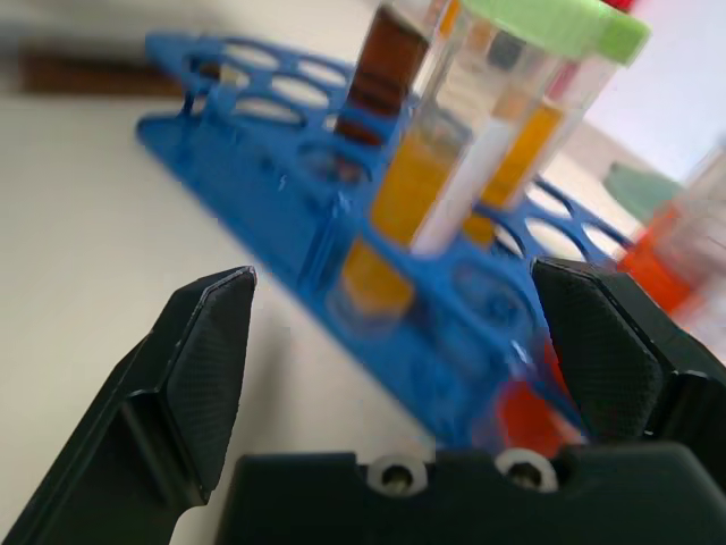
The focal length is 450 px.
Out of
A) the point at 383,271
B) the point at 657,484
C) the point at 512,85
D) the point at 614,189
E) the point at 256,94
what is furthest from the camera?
the point at 614,189

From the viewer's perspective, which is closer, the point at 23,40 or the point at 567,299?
the point at 567,299

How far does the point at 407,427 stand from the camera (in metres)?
0.14

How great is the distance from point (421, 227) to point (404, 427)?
6.1 centimetres

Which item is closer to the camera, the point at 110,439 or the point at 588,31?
the point at 110,439

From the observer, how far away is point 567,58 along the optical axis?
94mm

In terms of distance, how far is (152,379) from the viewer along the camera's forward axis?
6.1 cm

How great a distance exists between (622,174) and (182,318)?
49.8 cm

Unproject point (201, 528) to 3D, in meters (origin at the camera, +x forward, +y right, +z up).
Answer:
(0.090, -0.032, -0.052)

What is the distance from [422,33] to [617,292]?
0.14 metres

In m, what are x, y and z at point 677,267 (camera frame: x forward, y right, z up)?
(0.088, 0.064, 0.001)

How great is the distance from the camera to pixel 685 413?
0.06m

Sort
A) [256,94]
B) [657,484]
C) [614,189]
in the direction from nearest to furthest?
[657,484]
[256,94]
[614,189]

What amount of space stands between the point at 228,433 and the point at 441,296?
65 millimetres

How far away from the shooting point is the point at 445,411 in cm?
13.8

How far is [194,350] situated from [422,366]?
92 mm

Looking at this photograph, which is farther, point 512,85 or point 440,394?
point 440,394

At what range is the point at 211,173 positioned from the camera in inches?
6.87

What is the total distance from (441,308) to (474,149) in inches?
1.66

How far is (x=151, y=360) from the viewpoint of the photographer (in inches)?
2.52

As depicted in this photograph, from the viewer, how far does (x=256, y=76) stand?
0.19 meters

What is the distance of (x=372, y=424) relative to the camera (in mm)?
132

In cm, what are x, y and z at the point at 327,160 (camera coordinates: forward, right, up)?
(16.0, -1.1, 4.0)
